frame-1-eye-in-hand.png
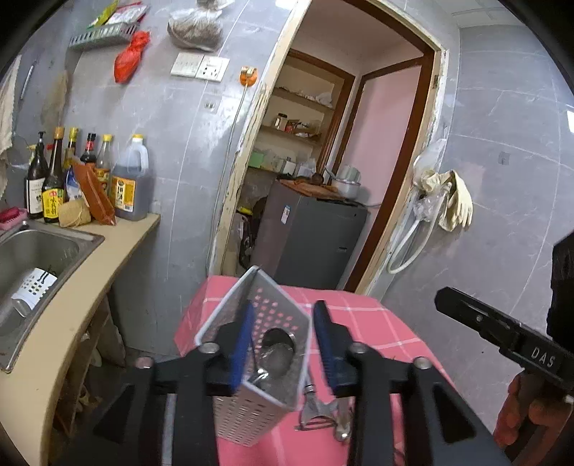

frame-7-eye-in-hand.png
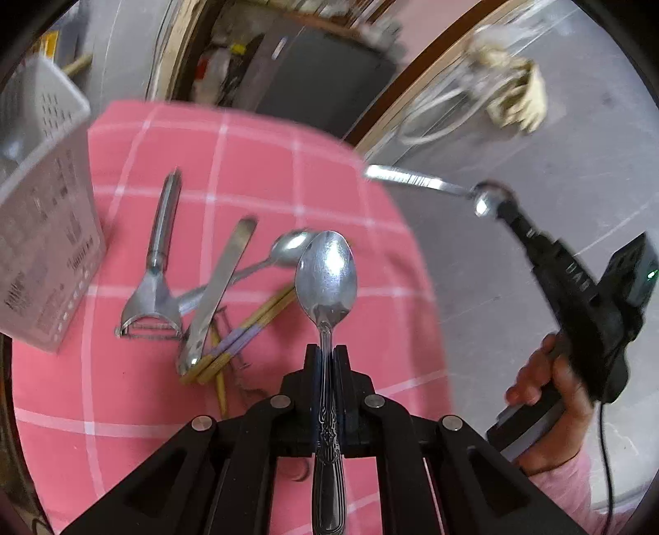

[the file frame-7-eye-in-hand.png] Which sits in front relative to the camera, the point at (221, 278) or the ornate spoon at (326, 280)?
ornate spoon at (326, 280)
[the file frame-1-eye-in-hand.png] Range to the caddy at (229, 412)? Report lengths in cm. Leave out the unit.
14.0
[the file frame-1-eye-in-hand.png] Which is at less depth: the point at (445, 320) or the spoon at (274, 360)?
spoon at (274, 360)
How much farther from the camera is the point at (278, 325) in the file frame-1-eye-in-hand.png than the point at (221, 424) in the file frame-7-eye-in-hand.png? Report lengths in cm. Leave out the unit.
15.5
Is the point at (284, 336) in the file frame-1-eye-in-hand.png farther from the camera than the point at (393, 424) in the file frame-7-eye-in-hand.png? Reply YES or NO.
YES.
